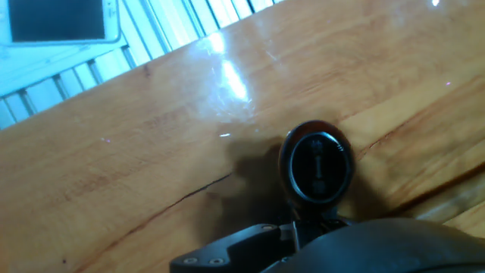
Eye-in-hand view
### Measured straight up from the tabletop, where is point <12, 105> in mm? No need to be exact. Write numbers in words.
Zero millimetres

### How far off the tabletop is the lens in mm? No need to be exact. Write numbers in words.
Four hundred twenty-six millimetres

